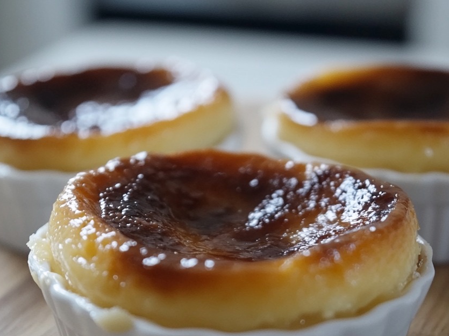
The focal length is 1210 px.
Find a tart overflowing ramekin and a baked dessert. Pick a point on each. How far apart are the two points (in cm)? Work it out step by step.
Tart overflowing ramekin: at (431, 148), depth ≈ 34.4 cm
Baked dessert: at (231, 239), depth ≈ 28.3 cm
Gap across the image ≈ 6.2 cm
Depth gap = 34.4 - 28.3 = 6.1 cm
Distance = √(gap across the image² + depth gap²) = √(6.2² + 6.1²) = 8.7 cm
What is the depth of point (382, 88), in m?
0.399
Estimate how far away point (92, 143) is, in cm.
34.7
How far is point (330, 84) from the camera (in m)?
0.400
